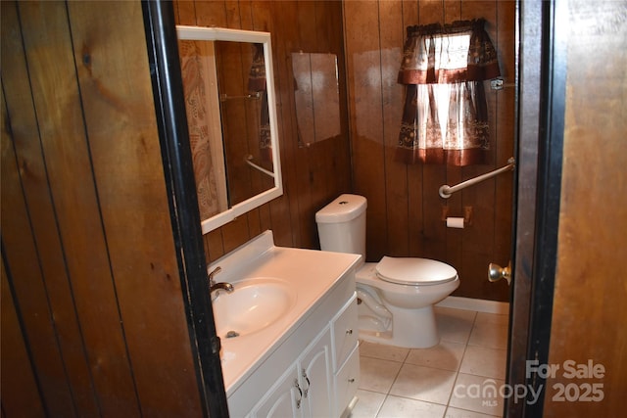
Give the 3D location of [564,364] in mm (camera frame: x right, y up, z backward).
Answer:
(436, -270, -869)

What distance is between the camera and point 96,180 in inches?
39.3

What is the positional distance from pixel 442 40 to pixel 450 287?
4.35 feet

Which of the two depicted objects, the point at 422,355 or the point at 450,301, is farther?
the point at 450,301

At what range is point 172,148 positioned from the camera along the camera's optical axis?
2.93 ft

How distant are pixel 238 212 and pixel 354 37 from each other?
1.53 metres

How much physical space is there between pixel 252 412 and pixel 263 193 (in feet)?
3.35

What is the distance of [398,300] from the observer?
8.79ft

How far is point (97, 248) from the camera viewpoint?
106cm

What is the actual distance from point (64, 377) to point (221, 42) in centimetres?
125

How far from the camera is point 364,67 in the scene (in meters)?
3.00

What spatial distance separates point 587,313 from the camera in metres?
0.84

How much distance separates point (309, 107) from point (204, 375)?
177cm

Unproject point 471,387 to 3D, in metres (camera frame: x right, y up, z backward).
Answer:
(0.77, -0.86, -2.42)

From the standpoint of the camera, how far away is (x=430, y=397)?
7.75 ft

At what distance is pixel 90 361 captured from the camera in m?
1.18

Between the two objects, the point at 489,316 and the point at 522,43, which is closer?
the point at 522,43

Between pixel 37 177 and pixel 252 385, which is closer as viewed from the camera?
pixel 37 177

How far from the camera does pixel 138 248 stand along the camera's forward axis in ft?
3.30

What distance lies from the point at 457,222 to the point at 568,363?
2.10 meters

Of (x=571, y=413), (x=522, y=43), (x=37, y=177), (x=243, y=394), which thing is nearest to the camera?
(x=522, y=43)

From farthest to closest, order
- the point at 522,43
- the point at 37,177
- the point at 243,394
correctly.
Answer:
the point at 243,394, the point at 37,177, the point at 522,43

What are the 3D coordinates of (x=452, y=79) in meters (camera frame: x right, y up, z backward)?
(0.75, 0.70, -2.71)
